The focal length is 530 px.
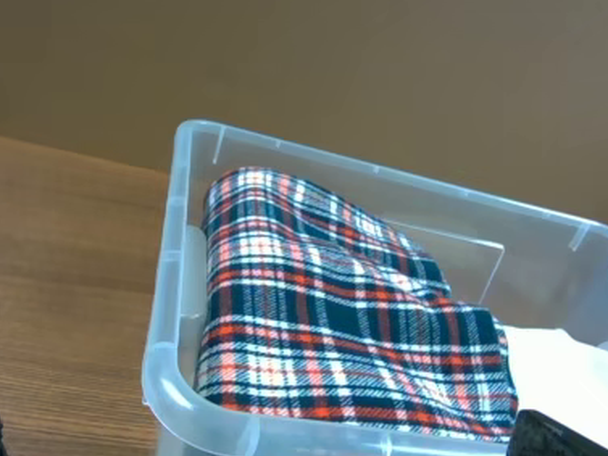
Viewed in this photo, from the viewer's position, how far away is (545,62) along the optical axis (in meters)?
0.603

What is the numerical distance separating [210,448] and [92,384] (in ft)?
0.634

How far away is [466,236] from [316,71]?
0.243 meters

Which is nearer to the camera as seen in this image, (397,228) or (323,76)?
(397,228)

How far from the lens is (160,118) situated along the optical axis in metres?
0.564

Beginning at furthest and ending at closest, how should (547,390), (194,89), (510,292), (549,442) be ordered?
(194,89) > (510,292) > (547,390) > (549,442)

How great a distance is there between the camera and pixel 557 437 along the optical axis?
8.3cm

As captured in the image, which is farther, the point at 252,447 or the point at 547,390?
the point at 547,390

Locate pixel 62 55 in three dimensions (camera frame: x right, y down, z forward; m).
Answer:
(-0.244, -0.174, 0.515)

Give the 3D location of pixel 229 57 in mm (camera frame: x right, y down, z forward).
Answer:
(-78, -176, 544)

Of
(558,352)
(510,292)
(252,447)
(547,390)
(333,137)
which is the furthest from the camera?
(333,137)

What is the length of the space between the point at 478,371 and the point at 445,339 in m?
0.024

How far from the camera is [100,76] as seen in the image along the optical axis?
20.96 inches

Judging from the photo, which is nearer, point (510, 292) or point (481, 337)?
point (481, 337)

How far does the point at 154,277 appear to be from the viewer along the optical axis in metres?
0.418

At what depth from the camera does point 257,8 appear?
1.721ft

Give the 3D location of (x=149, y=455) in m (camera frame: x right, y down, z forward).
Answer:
(-0.085, 0.125, 0.276)

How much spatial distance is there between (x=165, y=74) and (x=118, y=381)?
0.344 m

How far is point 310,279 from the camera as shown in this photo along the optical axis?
265mm

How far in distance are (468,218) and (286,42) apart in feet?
0.858

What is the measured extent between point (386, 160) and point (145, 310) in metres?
0.362

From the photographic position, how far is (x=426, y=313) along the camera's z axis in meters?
0.281

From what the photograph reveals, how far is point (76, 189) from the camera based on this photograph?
50.2 centimetres
